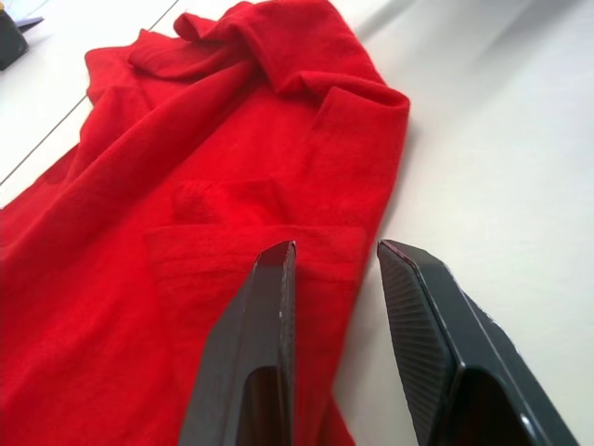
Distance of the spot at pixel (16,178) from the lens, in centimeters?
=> about 24.7 cm
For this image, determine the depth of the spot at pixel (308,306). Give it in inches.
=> about 3.8 in
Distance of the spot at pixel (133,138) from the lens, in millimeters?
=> about 150 mm
